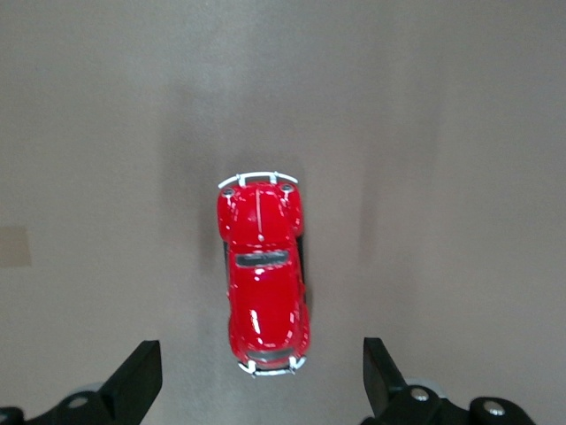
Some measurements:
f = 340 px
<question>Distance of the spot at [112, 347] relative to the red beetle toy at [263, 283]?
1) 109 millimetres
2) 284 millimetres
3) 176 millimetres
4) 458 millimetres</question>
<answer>1</answer>
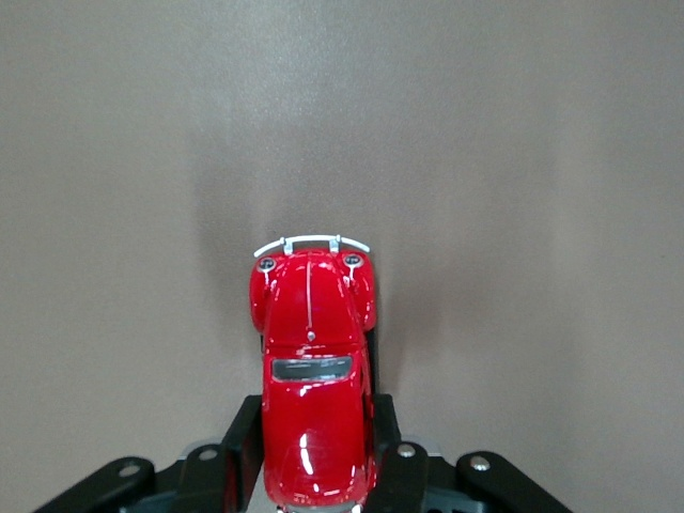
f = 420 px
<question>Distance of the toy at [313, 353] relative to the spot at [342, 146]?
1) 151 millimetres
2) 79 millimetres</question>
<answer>2</answer>
